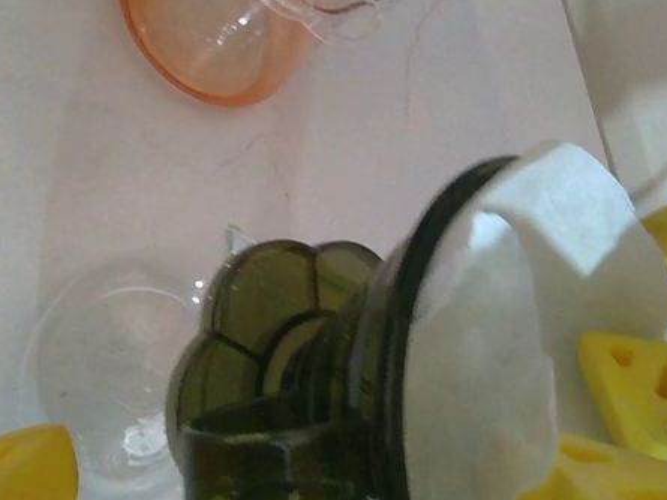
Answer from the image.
**What's the depth to the white coffee filter at [501, 343]? Answer in millimetres.**
97

**What's the additional depth of point [324, 51] compared with point [279, 375]? Answer in millimetres.**
205

**Where along the depth axis is the dark olive dripper at [291, 373], counting from the camera? Answer in millimetres.**
156

**Give me the depth of point [240, 32]. Answer in millimetres.**
319

**So how far is point [324, 51] from point [504, 469]? Answer in millimetres.**
315

**Quick one: depth of point [504, 469]? Answer in millimetres.**
92

**Is point [399, 169] in excess of 300 millimetres from the lens? Answer yes or no.**
yes

